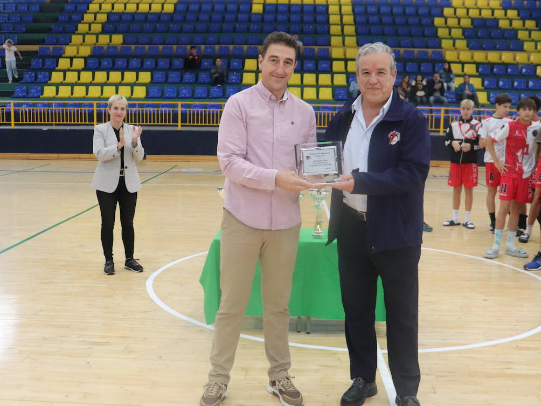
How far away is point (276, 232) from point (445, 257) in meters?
3.81

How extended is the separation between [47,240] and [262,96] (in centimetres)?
458

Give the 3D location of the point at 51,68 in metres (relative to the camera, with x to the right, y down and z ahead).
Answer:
(-6.79, -4.17, 18.82)

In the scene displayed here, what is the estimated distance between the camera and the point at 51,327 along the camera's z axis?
13.4ft

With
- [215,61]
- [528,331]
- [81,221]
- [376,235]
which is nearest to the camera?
[376,235]

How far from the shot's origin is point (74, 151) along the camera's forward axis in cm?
1539

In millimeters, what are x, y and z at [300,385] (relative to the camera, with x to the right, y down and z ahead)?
(164, 1004, 3294)

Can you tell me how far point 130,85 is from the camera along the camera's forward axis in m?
17.7

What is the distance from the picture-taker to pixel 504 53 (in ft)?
62.9

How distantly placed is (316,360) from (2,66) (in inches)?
729

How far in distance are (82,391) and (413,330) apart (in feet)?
5.72

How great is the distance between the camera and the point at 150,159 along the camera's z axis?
15.3 metres

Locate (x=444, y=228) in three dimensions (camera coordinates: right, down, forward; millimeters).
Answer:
(2263, 337, 7822)

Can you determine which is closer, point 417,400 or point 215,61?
point 417,400

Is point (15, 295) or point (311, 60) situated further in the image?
point (311, 60)

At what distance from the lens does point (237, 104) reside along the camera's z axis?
2.84 m

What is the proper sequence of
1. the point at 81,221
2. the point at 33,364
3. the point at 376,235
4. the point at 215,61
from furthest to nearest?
1. the point at 215,61
2. the point at 81,221
3. the point at 33,364
4. the point at 376,235

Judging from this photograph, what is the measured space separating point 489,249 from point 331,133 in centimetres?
407

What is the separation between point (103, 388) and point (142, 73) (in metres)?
15.9

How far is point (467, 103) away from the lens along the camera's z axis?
7.78 m

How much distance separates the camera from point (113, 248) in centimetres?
638

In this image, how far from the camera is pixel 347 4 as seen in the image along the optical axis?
2185 cm
